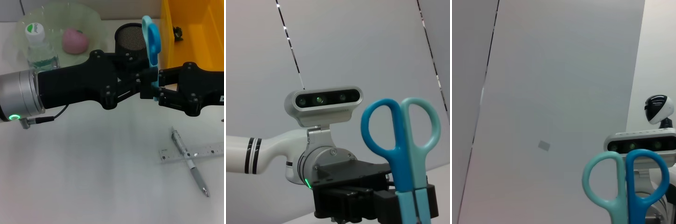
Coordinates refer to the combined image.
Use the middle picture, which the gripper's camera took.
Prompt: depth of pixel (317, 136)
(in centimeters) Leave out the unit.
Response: 38.0

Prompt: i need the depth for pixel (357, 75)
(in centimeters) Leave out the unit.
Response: 84.6

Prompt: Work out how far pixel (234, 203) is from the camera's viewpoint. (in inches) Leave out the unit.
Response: 32.1

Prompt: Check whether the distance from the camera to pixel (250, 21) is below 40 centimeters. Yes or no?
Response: No

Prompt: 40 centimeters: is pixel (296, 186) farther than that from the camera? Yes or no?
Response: Yes

